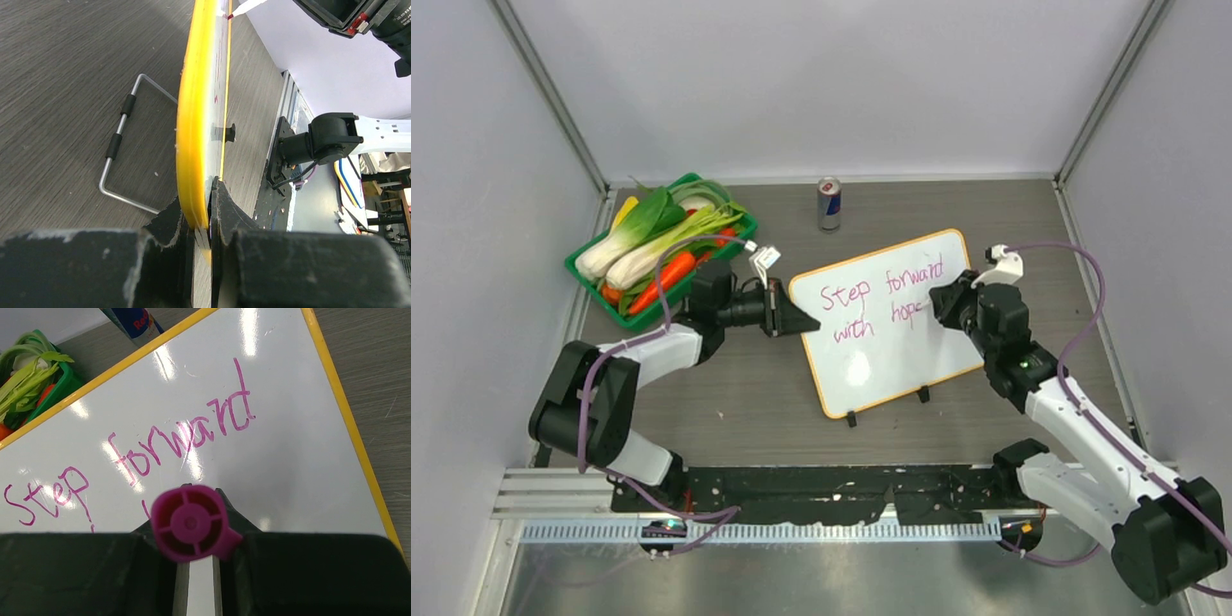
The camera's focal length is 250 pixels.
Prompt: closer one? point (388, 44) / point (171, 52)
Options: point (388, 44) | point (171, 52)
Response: point (388, 44)

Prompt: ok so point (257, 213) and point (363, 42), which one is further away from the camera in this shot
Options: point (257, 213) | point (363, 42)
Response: point (363, 42)

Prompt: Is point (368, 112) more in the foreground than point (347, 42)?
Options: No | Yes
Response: No

